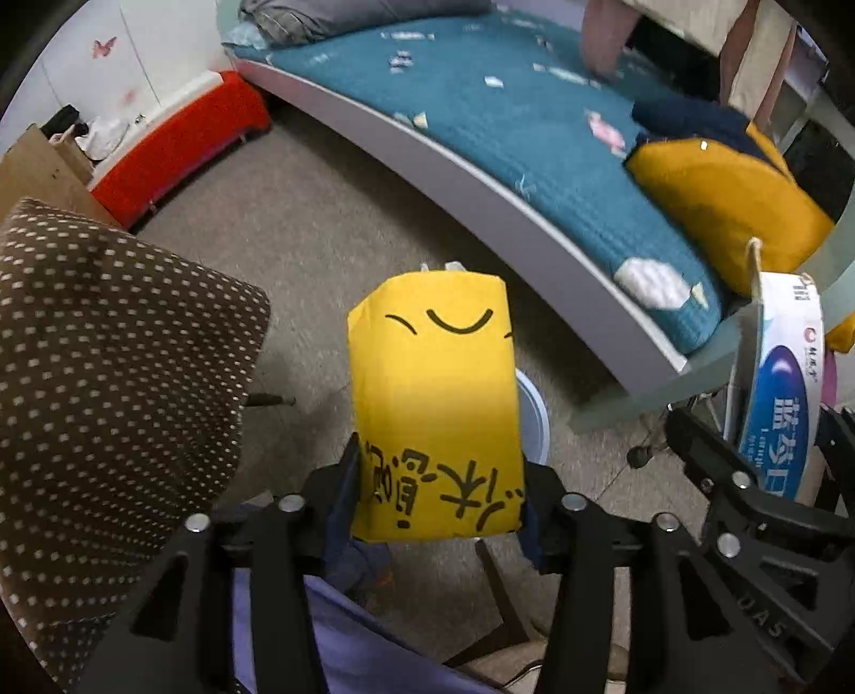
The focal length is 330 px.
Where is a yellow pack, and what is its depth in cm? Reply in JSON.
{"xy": [436, 406], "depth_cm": 8.6}
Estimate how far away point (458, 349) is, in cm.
9.0
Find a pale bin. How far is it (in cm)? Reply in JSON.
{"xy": [535, 422], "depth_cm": 47.5}
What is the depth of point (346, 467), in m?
0.090
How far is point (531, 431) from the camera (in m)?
0.497
